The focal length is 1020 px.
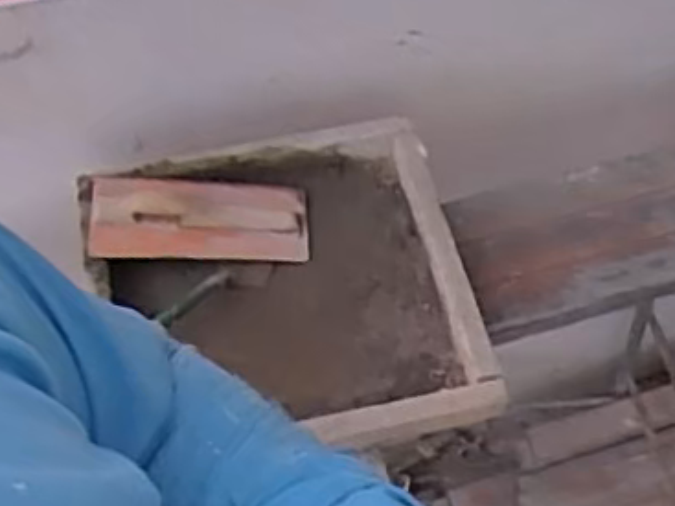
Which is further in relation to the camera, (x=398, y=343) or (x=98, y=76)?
(x=98, y=76)

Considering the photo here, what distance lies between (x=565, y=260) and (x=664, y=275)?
0.21 metres

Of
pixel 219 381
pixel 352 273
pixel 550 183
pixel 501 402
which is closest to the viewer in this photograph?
pixel 219 381

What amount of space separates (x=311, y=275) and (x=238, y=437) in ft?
4.46

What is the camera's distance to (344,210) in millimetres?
1832

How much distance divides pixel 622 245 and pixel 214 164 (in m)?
0.76

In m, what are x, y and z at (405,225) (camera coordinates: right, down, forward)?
(0.122, -0.049, 1.825)

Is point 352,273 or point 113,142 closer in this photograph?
point 352,273

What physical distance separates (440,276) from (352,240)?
17.2 centimetres

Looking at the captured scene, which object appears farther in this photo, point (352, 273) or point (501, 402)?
point (352, 273)

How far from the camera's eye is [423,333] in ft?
5.55

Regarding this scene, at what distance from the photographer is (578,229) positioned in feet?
6.03

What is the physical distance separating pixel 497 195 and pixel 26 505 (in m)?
1.71

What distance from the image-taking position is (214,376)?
0.45 metres

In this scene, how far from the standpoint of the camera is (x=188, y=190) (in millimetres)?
1783

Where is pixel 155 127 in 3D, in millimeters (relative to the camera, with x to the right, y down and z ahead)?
(-351, -242, 1996)

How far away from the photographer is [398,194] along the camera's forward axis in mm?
1846

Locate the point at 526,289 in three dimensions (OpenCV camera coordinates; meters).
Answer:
(0.337, 0.066, 1.807)

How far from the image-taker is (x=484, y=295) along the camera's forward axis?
1.82 m

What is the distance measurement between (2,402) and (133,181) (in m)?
1.53

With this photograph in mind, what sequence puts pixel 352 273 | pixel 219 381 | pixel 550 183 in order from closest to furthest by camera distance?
1. pixel 219 381
2. pixel 352 273
3. pixel 550 183

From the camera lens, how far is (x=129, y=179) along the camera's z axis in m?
1.77

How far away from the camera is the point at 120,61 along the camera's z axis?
1.86 m
